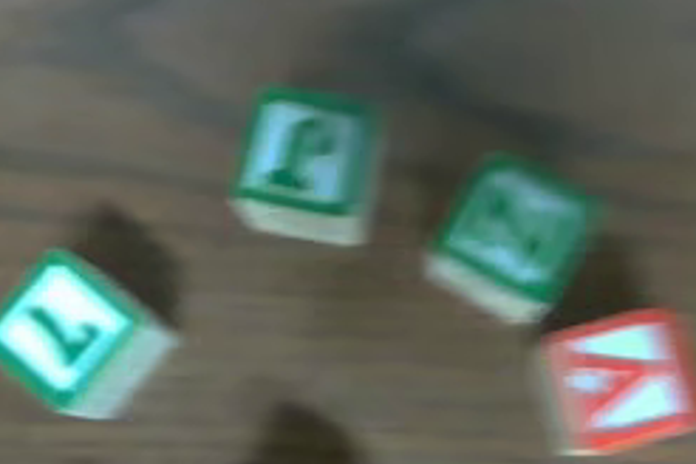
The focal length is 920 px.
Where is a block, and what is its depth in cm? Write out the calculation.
Location: (507, 247)
Edges: (456, 207), (571, 273)
Span in pixels = sqrt((571 - 456)^2 + (273 - 207)^2) = 133 px
Actual span ≈ 3.2 cm
Distance from the camera = focal length * actual span / span in pixels = 920 * 3.2 / 133 = 22.1 cm
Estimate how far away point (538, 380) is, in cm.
24.7
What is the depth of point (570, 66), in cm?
25.9
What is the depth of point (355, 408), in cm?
24.7
